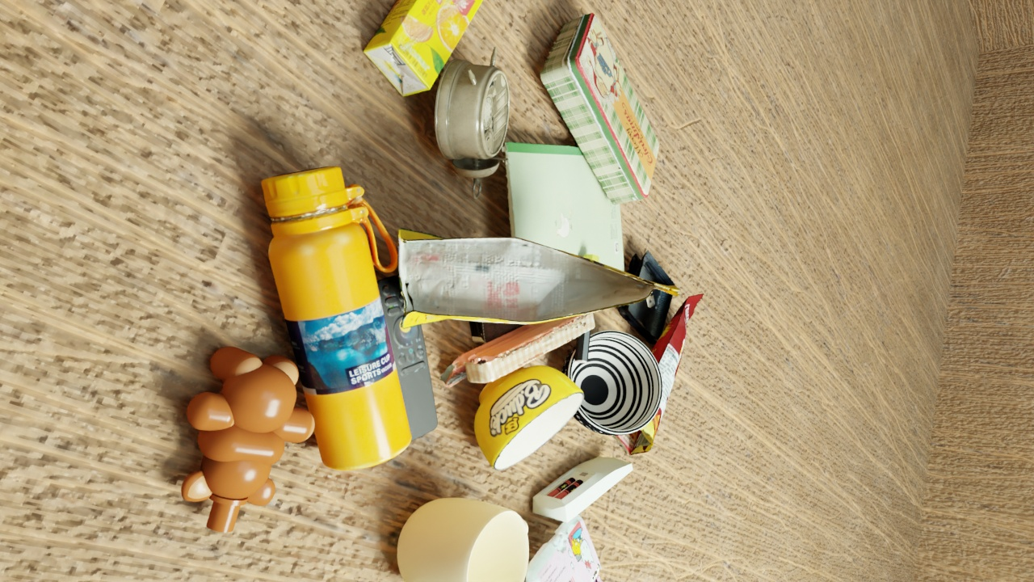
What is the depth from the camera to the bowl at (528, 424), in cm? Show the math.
Opposite edges: (476, 441), (574, 382)
True size parallel to the image plane: about 11.6 cm
Size in pixels = sqrt((574 - 476)^2 + (441 - 382)^2) = 114 px
Focal length: about 740 px
Depth = focal length * true size / size in pixels = 740 * 11.6 / 114 = 75.3 cm
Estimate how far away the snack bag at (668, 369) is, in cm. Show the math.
Opposite edges: (692, 295), (630, 454)
True size parallel to the image plane: about 22.6 cm
Size in pixels = sqrt((692 - 630)^2 + (454 - 295)^2) = 171 px
Depth = focal length * true size / size in pixels = 740 * 22.6 / 171 = 97.8 cm
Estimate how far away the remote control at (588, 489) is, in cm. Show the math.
Opposite edges: (542, 515), (618, 459)
True size parallel to the image plane: about 11.1 cm
Size in pixels = sqrt((618 - 542)^2 + (515 - 459)^2) = 94 px
Depth = focal length * true size / size in pixels = 740 * 11.1 / 94 = 87.4 cm
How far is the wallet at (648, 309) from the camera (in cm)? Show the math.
Opposite edges: (648, 251), (652, 344)
True size parallel to the image plane: about 12.5 cm
Size in pixels = sqrt((652 - 648)^2 + (344 - 251)^2) = 93 px
Depth = focal length * true size / size in pixels = 740 * 12.5 / 93 = 99.5 cm
